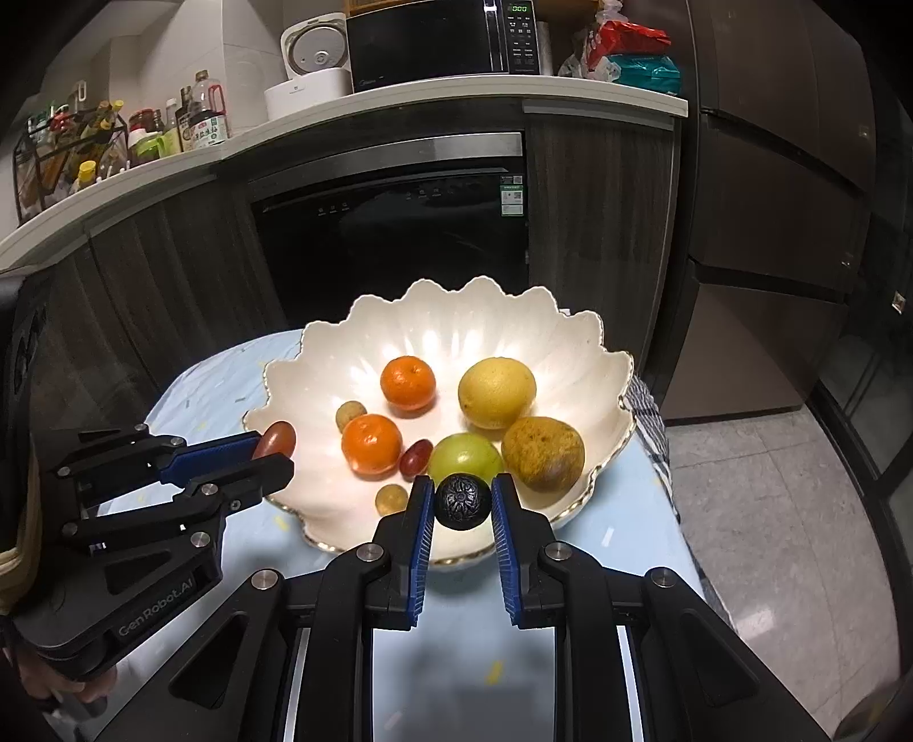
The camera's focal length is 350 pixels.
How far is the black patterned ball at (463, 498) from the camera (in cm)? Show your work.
Physical size ≈ 2.1 cm
Opposite edges: (463, 473), (463, 530)
Size in pixels = 530 - 473 = 57 px
Depth = focal length * physical size / size in pixels = 350 * 2.1 / 57 = 12.9 cm
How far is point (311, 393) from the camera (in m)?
0.29
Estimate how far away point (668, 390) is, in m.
0.78
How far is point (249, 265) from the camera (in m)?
0.68
